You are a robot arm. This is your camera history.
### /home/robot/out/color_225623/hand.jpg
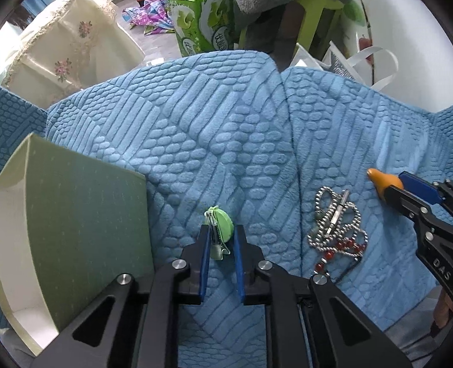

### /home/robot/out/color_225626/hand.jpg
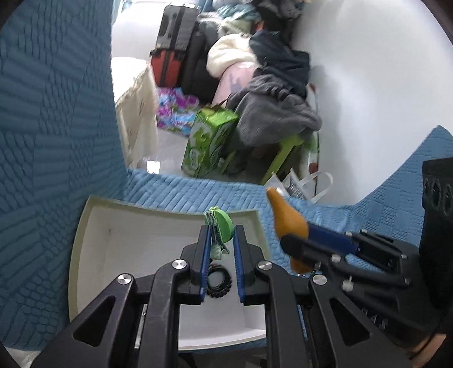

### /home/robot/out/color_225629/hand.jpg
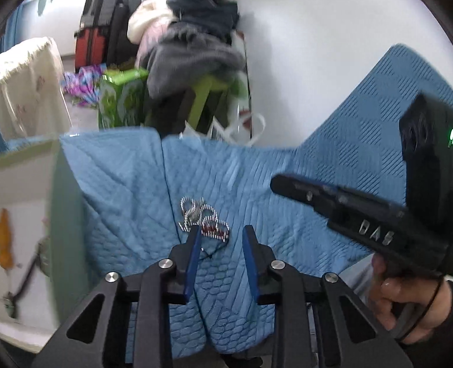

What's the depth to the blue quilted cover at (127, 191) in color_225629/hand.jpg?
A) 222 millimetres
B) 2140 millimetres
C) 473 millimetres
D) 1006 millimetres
A
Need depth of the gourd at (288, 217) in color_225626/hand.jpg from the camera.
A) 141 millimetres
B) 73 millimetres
A
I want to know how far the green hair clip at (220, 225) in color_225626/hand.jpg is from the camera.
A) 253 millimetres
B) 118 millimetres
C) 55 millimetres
B
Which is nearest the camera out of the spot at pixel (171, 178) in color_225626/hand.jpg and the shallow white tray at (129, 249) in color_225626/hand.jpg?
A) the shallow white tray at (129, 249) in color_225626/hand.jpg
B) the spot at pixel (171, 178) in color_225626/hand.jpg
A
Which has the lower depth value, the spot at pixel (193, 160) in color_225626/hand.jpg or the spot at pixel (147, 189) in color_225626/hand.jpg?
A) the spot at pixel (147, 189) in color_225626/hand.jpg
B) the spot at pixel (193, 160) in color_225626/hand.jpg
A
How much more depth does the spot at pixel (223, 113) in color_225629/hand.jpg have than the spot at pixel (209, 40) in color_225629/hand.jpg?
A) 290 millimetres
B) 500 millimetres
A
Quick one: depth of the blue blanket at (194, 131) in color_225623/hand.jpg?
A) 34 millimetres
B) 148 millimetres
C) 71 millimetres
B
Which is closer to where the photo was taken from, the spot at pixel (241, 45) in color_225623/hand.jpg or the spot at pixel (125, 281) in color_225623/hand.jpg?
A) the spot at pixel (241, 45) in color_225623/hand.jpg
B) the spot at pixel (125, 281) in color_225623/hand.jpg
B
